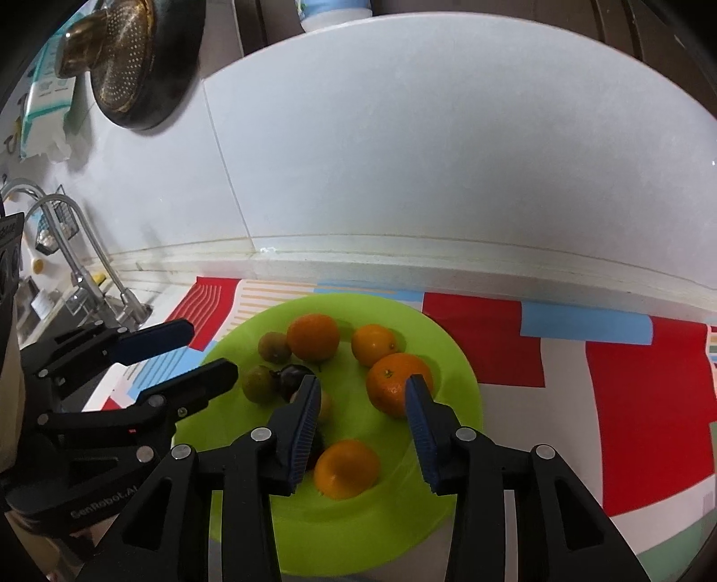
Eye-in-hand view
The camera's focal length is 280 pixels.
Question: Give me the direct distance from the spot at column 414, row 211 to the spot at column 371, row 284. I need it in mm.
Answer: 77

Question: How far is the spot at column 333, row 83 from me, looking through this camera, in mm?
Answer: 149

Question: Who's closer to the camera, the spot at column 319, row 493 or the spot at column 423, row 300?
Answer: spot at column 319, row 493

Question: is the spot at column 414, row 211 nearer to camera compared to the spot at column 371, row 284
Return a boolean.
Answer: true

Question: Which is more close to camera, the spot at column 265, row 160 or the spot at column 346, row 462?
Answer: spot at column 346, row 462

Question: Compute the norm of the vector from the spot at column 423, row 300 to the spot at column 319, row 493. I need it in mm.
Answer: 168

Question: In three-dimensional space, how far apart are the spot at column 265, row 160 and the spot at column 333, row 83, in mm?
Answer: 94

